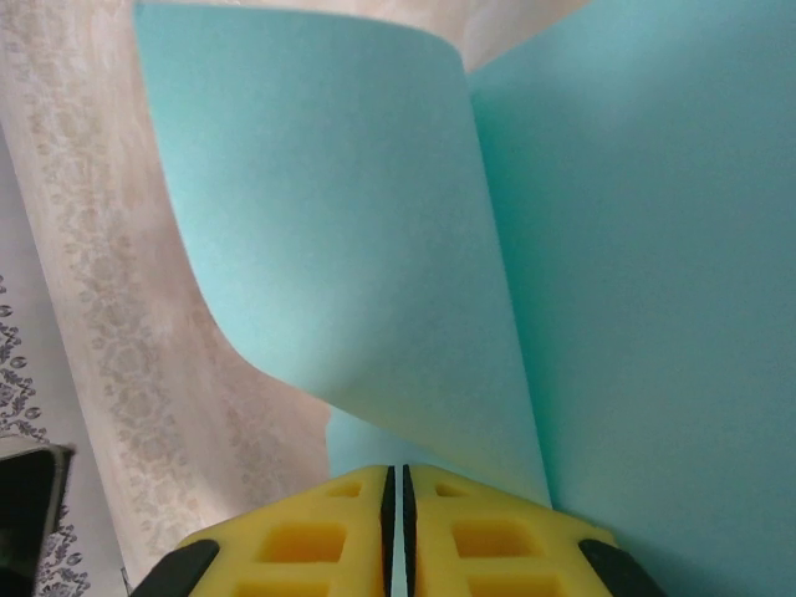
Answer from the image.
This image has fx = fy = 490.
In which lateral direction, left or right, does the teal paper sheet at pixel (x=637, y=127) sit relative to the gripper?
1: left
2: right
2
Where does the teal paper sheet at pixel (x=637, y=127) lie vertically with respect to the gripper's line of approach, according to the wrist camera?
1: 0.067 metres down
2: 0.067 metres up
2
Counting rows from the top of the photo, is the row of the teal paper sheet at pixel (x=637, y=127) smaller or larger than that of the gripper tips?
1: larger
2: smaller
2
